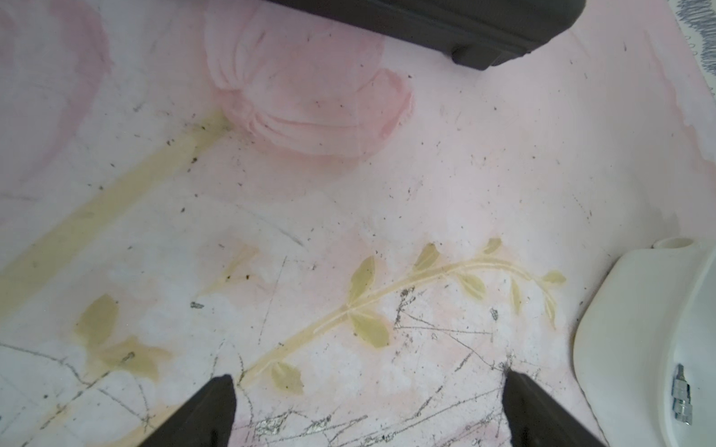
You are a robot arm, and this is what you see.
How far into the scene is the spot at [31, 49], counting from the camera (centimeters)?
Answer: 11.5cm
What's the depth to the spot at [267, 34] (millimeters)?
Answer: 148mm
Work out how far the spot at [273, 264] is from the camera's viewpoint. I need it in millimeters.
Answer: 150mm
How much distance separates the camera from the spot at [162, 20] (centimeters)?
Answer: 13.1cm
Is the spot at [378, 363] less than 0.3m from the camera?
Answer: yes
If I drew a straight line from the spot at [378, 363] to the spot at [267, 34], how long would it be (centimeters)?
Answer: 17.1cm
